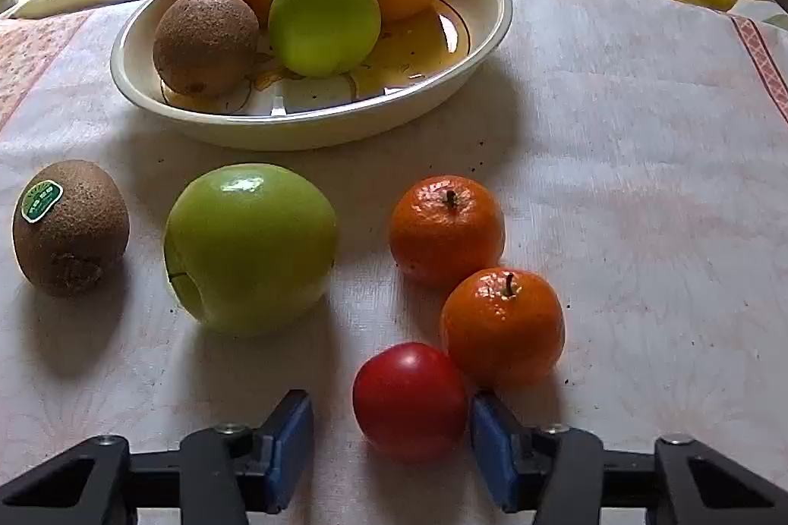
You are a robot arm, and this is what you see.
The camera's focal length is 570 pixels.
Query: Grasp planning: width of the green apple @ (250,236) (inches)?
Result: Around 2.1 inches across.
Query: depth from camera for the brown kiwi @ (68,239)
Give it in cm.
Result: Around 17.7 centimetres.
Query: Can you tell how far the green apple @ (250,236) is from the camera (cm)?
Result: Roughly 15.6 centimetres from the viewpoint.
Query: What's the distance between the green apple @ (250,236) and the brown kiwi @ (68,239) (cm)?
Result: They're about 7.6 centimetres apart.
